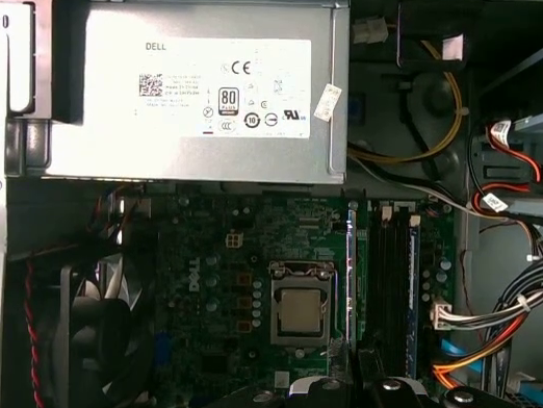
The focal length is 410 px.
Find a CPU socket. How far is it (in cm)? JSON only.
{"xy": [302, 307], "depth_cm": 31.5}
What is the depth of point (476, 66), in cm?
31.4
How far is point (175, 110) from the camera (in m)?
0.178
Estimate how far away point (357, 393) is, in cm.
11.7
